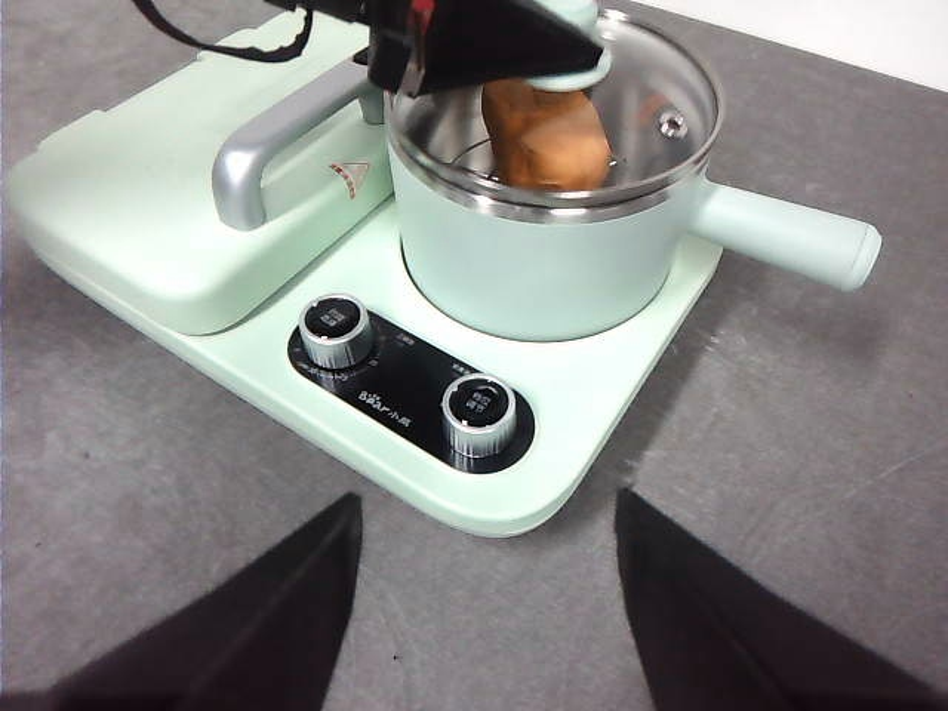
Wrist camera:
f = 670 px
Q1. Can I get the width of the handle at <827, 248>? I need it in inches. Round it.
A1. About 1 in

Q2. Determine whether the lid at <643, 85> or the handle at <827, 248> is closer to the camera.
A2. The handle

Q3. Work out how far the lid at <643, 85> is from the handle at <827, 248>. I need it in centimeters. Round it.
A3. About 12 cm

